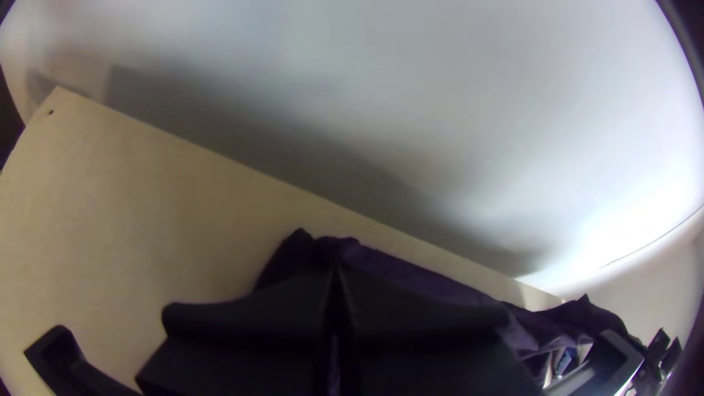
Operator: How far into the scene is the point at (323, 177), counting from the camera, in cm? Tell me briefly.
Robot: The point at (323, 177) is at a depth of 36.6 centimetres.
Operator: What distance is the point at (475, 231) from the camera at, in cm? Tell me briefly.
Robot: Relative to the camera, the point at (475, 231) sits at a depth of 45.2 centimetres.
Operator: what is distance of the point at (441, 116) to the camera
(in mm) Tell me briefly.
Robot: The distance between the lens and the point at (441, 116) is 244 millimetres.
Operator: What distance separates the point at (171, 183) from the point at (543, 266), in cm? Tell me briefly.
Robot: The distance separating the point at (171, 183) and the point at (543, 266) is roughly 95.2 centimetres.
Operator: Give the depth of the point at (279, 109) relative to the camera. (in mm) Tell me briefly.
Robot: The point at (279, 109) has a depth from the camera of 268 millimetres.
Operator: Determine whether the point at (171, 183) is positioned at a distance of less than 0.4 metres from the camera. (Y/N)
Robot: Y
